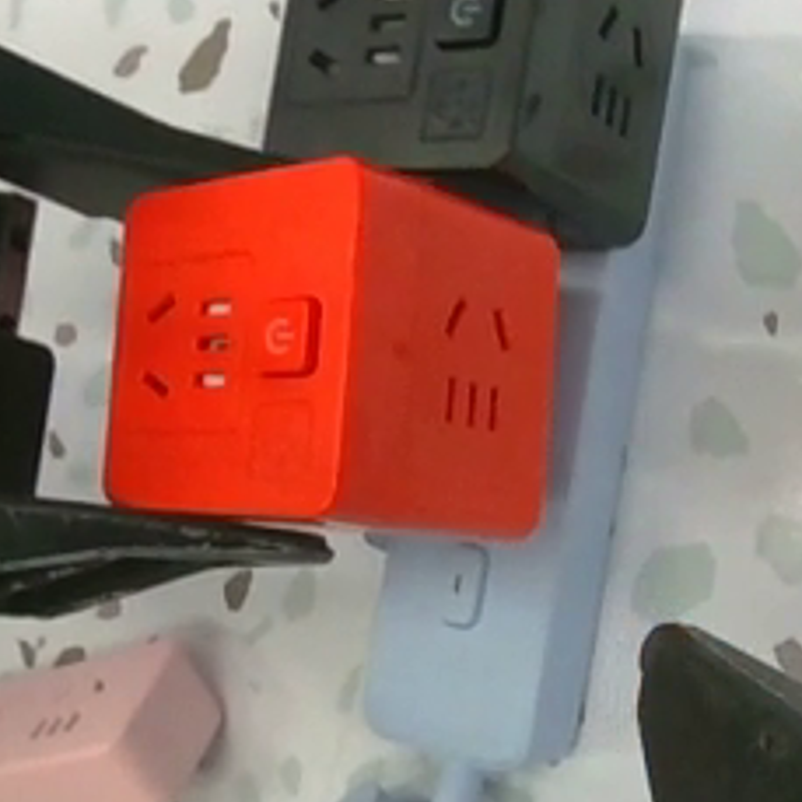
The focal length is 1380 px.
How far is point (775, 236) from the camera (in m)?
0.299
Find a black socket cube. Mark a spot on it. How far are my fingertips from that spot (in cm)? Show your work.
Where the fingertips would meet: pixel (238, 660), depth ≈ 14.9 cm
Black socket cube: pixel (478, 43), depth ≈ 24.9 cm
Ahead = object depth - fingertip depth = 24.9 - 14.9 = 10.0 cm
Right of the fingertips ≈ 4.2 cm
Down from the fingertips ≈ -9.9 cm
Total distance = √(ahead² + right² + down²) = √(10.0² + 4.2² + (-9.9)²) = 14.7 cm
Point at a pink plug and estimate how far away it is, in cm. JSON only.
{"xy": [89, 744], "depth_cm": 34.5}
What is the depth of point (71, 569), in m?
0.289
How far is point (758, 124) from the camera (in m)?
0.304
